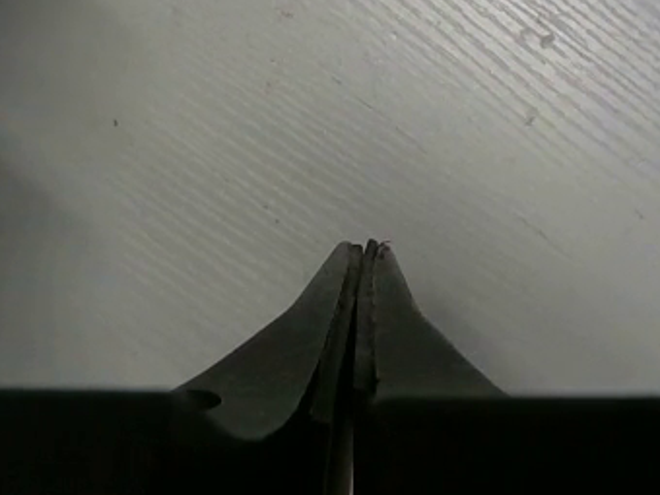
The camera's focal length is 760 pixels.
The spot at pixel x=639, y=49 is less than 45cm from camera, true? Yes
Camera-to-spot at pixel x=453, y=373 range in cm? The depth is 9cm.
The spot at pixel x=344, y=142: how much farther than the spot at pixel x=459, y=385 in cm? About 14cm further away.
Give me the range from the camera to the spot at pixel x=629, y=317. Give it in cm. Around 21cm.
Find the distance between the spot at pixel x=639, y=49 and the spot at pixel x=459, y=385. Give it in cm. Somewhere around 16cm.
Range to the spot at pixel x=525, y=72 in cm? Roughly 21cm from the viewpoint.
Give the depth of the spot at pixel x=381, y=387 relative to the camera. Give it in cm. Roughly 8cm from the viewpoint.
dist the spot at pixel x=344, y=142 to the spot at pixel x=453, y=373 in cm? 14cm
